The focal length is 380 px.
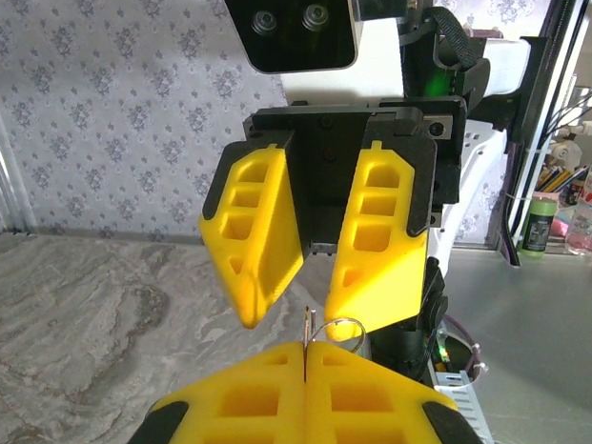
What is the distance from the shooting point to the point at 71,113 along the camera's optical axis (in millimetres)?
721

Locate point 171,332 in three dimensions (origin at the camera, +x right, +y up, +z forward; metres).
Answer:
(-0.174, -0.153, 0.518)

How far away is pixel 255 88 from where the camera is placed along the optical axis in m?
0.67

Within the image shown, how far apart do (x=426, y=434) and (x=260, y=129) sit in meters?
0.13

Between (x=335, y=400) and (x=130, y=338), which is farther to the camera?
(x=130, y=338)

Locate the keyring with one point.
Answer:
(336, 328)

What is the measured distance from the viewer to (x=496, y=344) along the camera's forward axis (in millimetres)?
506

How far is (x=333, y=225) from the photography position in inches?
6.99

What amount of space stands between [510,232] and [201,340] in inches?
23.03

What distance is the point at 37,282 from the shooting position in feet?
2.01

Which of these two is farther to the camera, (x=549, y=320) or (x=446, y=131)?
(x=549, y=320)

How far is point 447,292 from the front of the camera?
0.61 m

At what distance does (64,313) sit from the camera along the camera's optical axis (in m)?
0.55

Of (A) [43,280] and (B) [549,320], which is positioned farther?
(A) [43,280]

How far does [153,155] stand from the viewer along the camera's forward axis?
2.445ft

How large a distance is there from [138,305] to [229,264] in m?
0.51

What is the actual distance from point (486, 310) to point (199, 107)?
60.1 cm

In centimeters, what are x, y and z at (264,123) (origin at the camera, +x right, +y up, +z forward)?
(-1.3, 4.1, 15.8)
